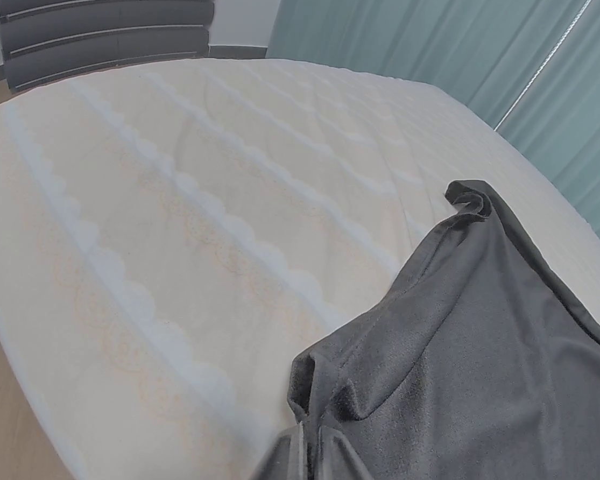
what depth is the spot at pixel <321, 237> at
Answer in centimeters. 19.7 centimeters
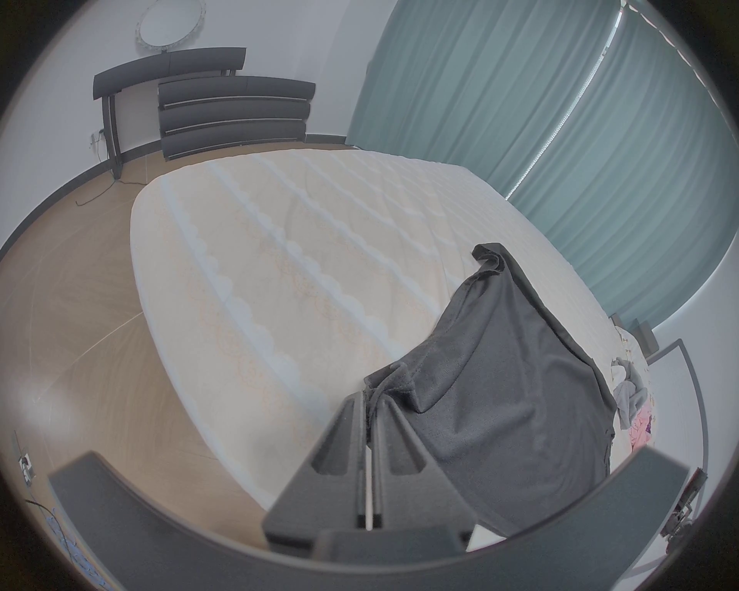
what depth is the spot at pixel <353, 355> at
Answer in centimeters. 15.1 centimeters
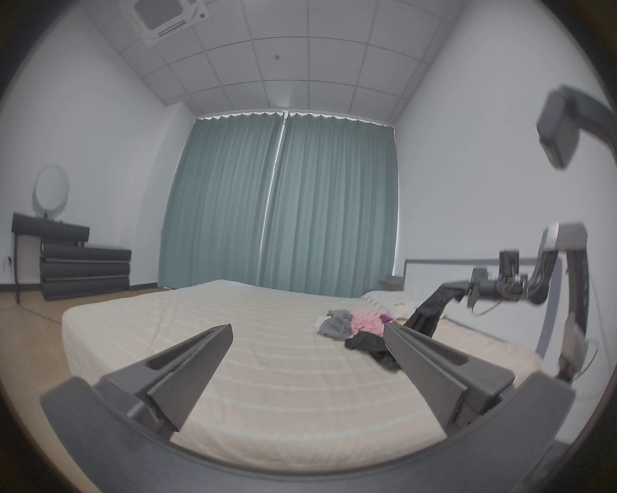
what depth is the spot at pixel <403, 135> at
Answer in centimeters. 182.8 centimeters
